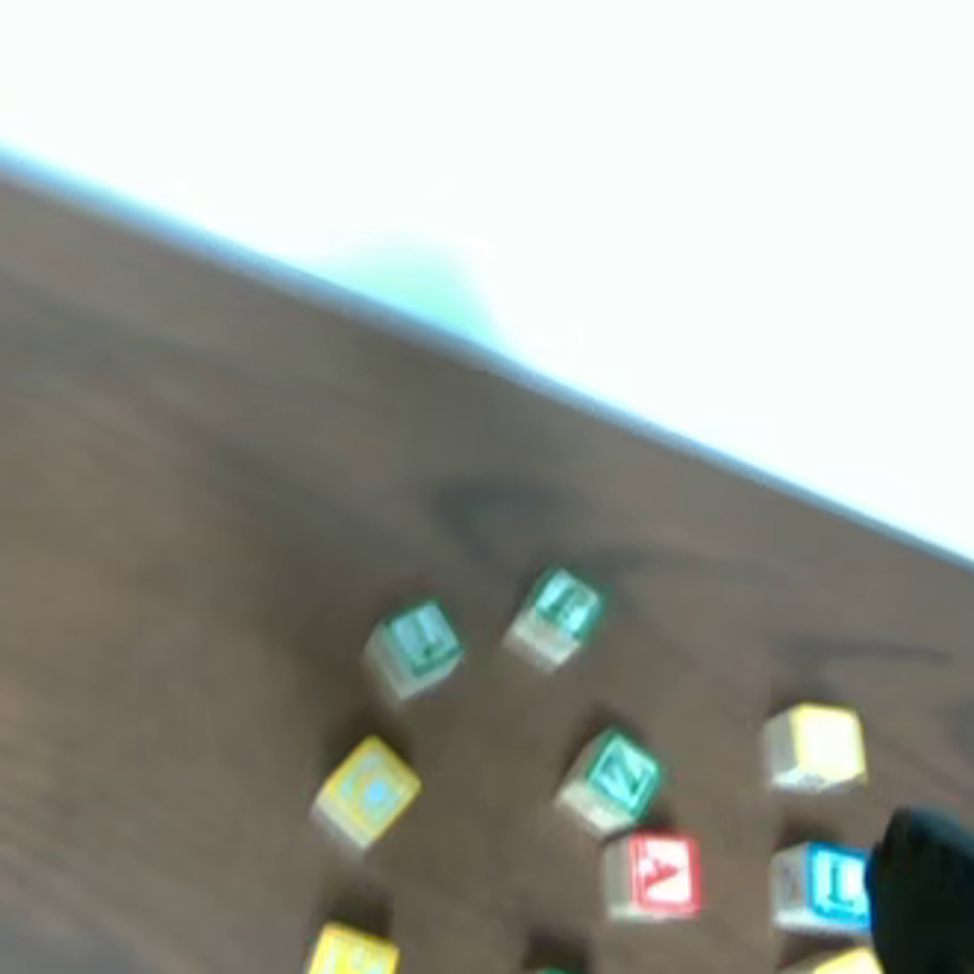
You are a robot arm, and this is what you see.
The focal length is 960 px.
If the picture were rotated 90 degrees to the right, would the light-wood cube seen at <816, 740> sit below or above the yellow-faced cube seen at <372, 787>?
below
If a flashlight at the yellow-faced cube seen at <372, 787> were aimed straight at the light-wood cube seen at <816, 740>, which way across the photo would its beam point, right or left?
right
